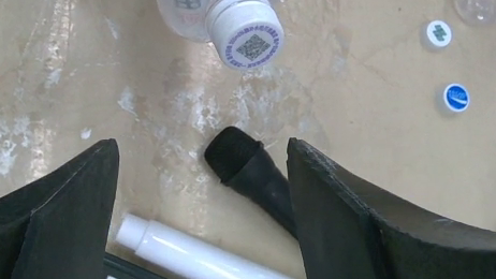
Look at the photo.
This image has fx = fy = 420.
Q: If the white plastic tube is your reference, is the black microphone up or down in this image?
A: up
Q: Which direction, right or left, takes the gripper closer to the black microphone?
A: right
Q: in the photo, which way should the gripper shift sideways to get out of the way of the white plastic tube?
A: left
